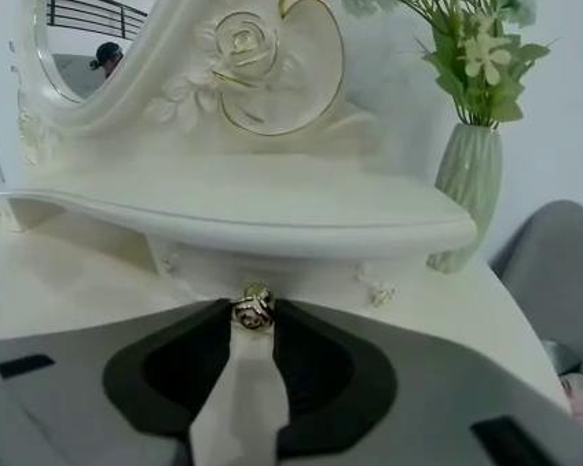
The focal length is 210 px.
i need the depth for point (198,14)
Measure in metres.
0.111 metres

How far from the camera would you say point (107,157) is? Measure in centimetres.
20.6 centimetres

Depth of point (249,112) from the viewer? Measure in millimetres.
159 millimetres

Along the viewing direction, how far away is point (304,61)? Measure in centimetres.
13.3 centimetres

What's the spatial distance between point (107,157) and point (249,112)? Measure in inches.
8.8 inches

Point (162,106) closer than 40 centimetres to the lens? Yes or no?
yes

